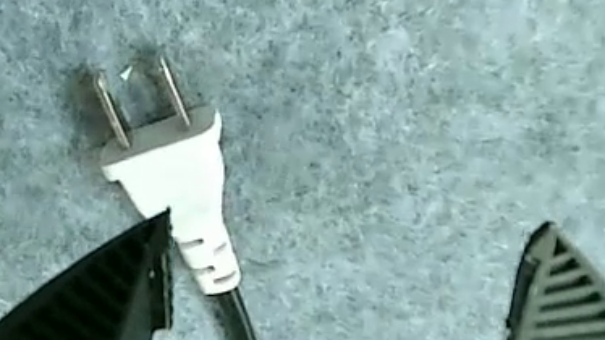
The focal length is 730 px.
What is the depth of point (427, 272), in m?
0.162
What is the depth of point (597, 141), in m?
0.147
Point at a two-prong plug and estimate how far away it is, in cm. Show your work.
Location: (169, 161)
Endpoints: (121, 185), (224, 172)
Size in the image = sqrt((224 - 121)**2 + (185 - 172)**2) = 104 px
Actual size ~ 2.0 cm
Depth = focal length * actual size / size in the image = 730 * 2.0 / 104 = 14.0 cm
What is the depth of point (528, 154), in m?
0.148
